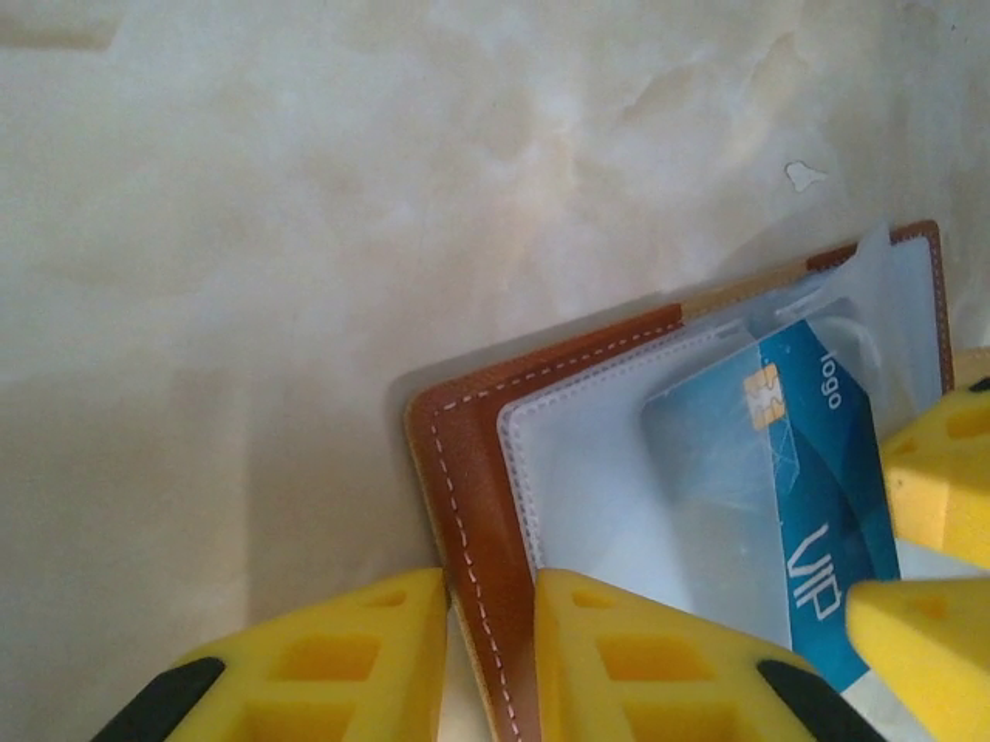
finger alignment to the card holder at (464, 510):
0.004m to the left and 0.014m up
